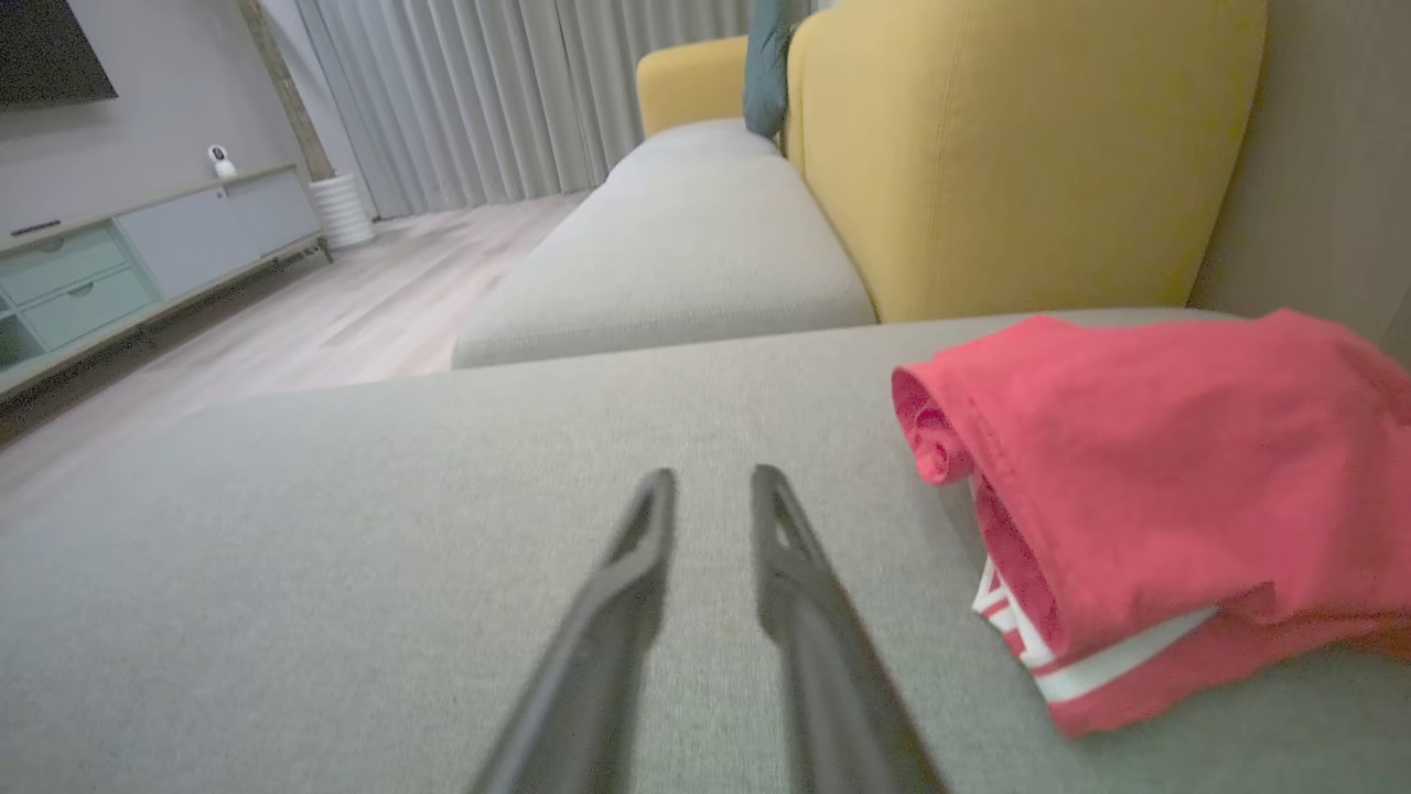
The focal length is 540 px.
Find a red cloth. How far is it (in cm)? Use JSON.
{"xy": [1183, 450], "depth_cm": 20.1}
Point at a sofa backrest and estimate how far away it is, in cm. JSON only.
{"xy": [1016, 128], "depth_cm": 47.8}
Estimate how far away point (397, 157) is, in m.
3.558
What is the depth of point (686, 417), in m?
0.370
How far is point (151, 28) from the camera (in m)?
2.222
